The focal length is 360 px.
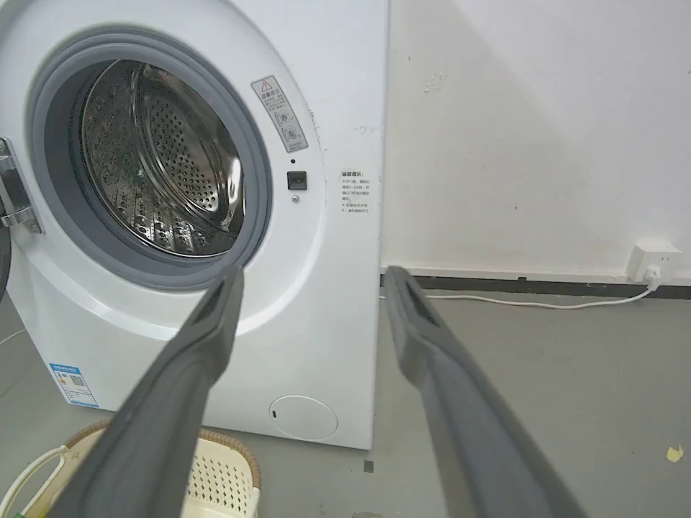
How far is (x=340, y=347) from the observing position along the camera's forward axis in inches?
19.35

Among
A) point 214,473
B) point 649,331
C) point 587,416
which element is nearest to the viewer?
point 214,473

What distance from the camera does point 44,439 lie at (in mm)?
592

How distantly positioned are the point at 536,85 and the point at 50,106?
2.864 ft

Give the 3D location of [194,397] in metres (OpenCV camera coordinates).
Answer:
(-0.033, 0.030, 0.072)

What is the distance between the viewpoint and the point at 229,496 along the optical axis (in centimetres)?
48.8

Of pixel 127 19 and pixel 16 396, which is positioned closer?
pixel 127 19

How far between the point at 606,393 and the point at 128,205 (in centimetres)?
97.9

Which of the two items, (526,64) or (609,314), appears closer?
(526,64)

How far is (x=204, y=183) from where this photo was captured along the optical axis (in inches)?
30.25

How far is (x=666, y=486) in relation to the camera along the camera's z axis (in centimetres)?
56.2

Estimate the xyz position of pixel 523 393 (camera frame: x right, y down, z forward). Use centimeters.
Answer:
(35.5, 27.0, 72.5)

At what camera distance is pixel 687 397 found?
0.72 meters

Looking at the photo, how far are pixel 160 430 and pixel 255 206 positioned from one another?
1.289 feet

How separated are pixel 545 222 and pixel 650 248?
27.9 cm

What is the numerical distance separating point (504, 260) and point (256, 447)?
74.7 centimetres

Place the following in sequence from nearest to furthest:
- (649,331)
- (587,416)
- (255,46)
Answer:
(255,46)
(587,416)
(649,331)

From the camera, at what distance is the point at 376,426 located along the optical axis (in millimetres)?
652

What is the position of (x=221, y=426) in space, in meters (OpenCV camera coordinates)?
(-0.221, 0.300, 0.597)

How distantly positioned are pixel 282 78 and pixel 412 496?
610 millimetres

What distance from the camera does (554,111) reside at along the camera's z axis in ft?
2.69

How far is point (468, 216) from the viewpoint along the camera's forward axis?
918 mm

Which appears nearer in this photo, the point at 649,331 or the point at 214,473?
the point at 214,473
